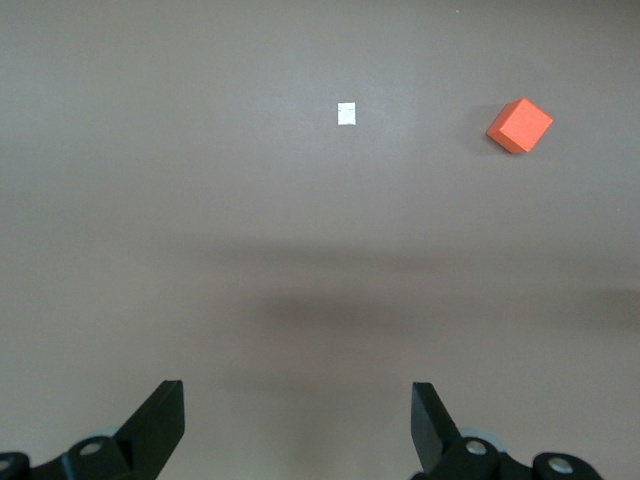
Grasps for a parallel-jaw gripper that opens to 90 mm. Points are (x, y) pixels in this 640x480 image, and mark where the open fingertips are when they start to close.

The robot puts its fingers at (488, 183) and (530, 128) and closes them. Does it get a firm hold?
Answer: No

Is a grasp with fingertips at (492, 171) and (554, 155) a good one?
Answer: No

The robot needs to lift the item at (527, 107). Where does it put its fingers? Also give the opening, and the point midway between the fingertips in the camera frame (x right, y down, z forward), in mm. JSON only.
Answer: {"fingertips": [[489, 150], [535, 98]], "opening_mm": 87, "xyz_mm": [253, -160, 516]}

